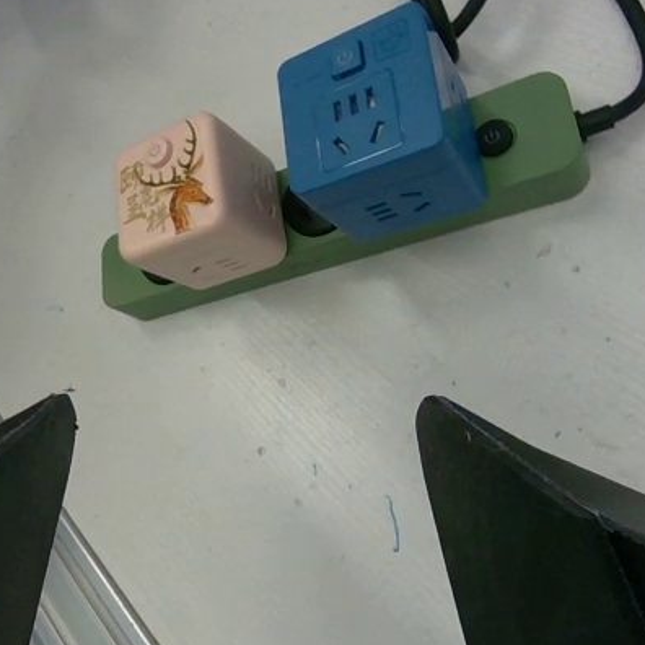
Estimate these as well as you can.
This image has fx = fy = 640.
Input: In a top-bottom mirrored copy of this photo, which side shows the green socket strip, left or right?
Output: right
Input: Which half of the picture would contain the green socket strip, right or left, after a flip that keeps the left and right edges where they are?
Output: right
Input: For someone facing the camera, would it be right to tell them the blue cube socket is on their left compared to the plug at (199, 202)?
Output: yes
Input: Which border of the frame, left or right, lies nearest the plug?
Output: left
